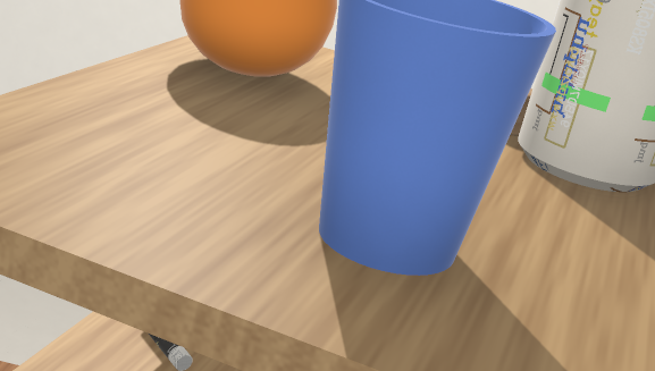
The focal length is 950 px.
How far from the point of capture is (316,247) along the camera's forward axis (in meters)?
0.329

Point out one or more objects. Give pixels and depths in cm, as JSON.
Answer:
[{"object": "jar", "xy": [627, 50], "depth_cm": 42.3}, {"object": "cup", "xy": [419, 117], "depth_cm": 29.6}]

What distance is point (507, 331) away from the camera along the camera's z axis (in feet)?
0.990

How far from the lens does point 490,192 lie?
0.418 metres

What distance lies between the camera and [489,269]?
0.343 metres

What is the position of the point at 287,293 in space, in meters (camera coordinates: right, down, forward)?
(-0.012, 0.033, 0.295)

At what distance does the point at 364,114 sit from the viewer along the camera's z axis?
304 mm

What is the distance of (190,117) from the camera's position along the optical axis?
428 mm

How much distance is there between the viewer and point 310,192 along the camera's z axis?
1.230ft

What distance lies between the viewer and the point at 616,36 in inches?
16.65
